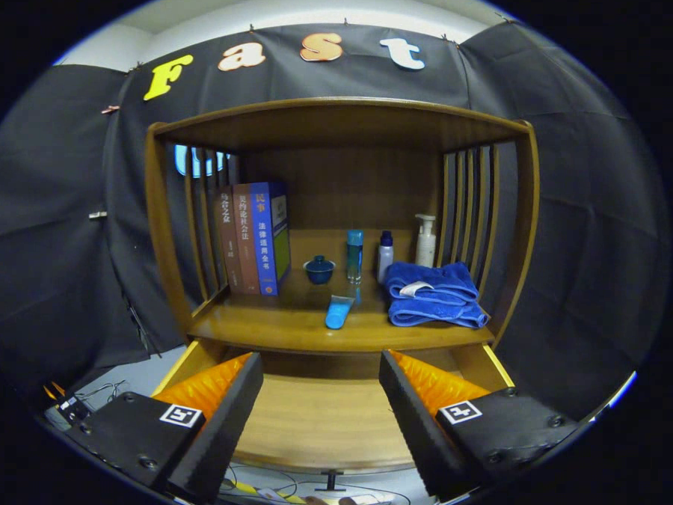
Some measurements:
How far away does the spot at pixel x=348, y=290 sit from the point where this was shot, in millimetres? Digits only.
542
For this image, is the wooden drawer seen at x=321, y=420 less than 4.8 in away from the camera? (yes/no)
No.
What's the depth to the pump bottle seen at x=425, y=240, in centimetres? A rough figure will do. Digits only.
56
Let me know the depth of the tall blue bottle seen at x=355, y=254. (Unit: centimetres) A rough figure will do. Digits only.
57
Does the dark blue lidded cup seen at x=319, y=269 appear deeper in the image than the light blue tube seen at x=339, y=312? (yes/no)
Yes.
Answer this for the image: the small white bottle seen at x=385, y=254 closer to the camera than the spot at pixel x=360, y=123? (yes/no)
No.
